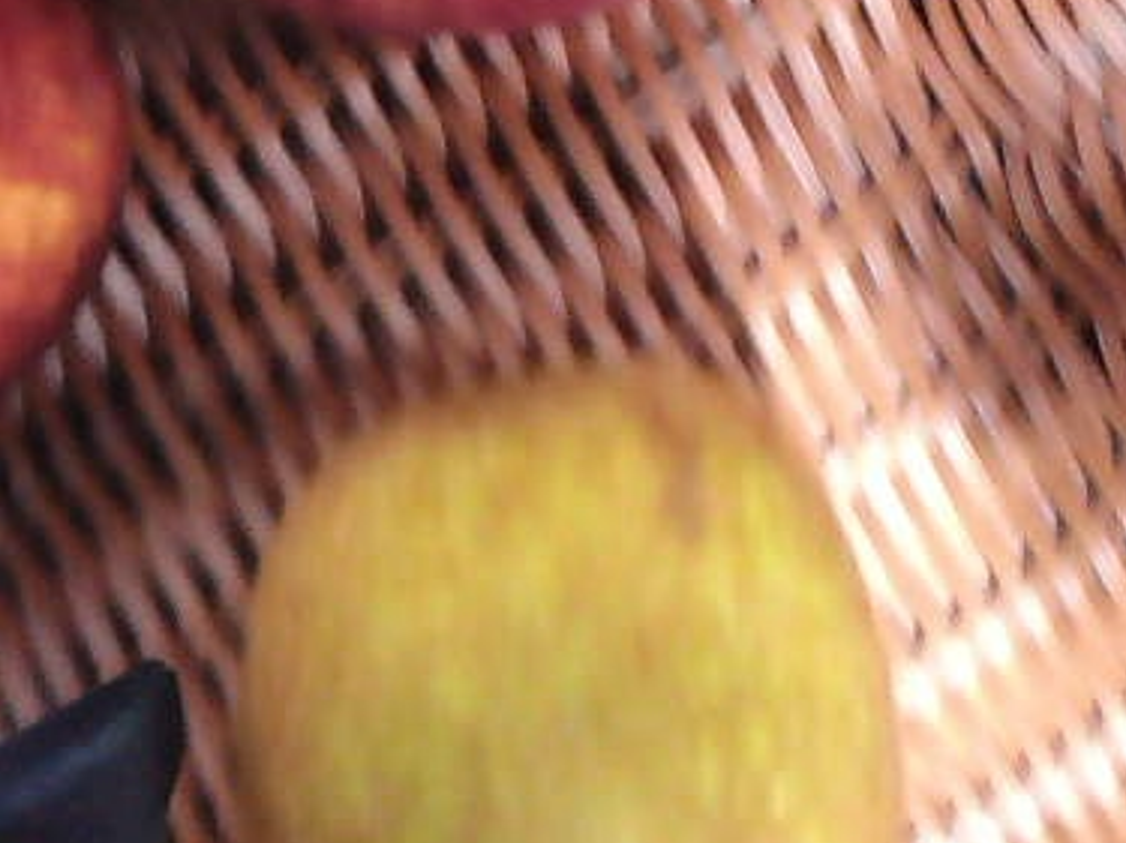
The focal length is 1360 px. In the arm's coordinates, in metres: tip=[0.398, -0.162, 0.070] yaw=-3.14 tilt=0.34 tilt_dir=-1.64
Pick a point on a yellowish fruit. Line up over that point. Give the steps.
Yellowish fruit: at (572, 727)
Going straight down, the gripper lands at: (703, 692)
Error right in the picture ≈ -0.011 m
Error up in the picture ≈ 0.000 m
Picture right, in the arm's axes = (cos(yaw), sin(yaw)) = (cos(-3.14), sin(-3.14)) = (-1.000, -0.002)
Picture up, in the arm's axes = (-sin(yaw), cos(yaw)) = (0.002, -1.000)
Move = error right · picture right + error up · picture up = -0.011 · (-1.000, -0.002) + 0.000 · (0.002, -1.000) = (0.011, 0.000) m
New position = tip + move = (0.398, -0.162) + (0.011, 0.000) = (0.409, -0.162) m
Length of the move = √(0.011² + 0.000²) = 0.011 m
Lined up before the move (within 0.02 m)? 0.011 < 0.02, so yes
